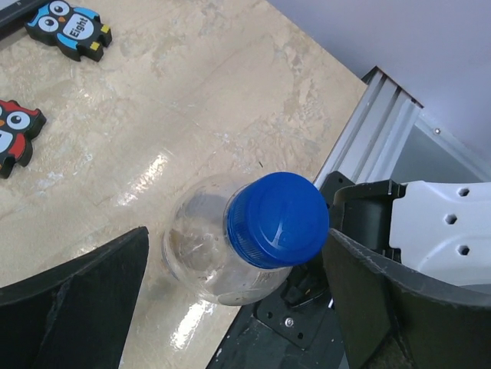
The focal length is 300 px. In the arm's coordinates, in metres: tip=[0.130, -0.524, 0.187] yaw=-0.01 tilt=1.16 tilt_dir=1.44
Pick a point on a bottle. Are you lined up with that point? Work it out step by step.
Bottle: at (238, 234)
Going straight down, the gripper lands at: (233, 236)
Gap right in the picture ~ -0.012 m
Gap up in the picture ~ -0.007 m
Picture right, in the arm's axes = (cos(yaw), sin(yaw)) = (cos(-0.01), sin(-0.01)) = (1.000, -0.010)
Picture up, in the arm's axes = (-sin(yaw), cos(yaw)) = (0.010, 1.000)
Move = gap right * picture right + gap up * picture up = -0.012 * (1.000, -0.010) + (-0.007) * (0.010, 1.000) = (-0.012, -0.007) m
Goal = tip + move = (0.130, -0.524) + (-0.012, -0.007) = (0.118, -0.531) m
Distance to move = sqrt((-0.012)**2 + (-0.007)**2) = 0.014 m
Lined up (within 0.02 m)? 0.014 < 0.02, so yes
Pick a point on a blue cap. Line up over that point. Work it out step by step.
Blue cap: at (277, 221)
Going straight down, the gripper lands at: (233, 236)
Gap right in the picture ~ -0.002 m
Gap up in the picture ~ -0.004 m
Picture right, in the arm's axes = (cos(yaw), sin(yaw)) = (cos(-0.01), sin(-0.01)) = (1.000, -0.010)
Picture up, in the arm's axes = (-sin(yaw), cos(yaw)) = (0.010, 1.000)
Move = gap right * picture right + gap up * picture up = -0.002 * (1.000, -0.010) + (-0.004) * (0.010, 1.000) = (-0.002, -0.004) m
Goal = tip + move = (0.130, -0.524) + (-0.002, -0.004) = (0.128, -0.528) m
Distance to move = sqrt((-0.002)**2 + (-0.004)**2) = 0.004 m
Lined up to begin with (within 0.02 m)? 0.004 < 0.02, so yes
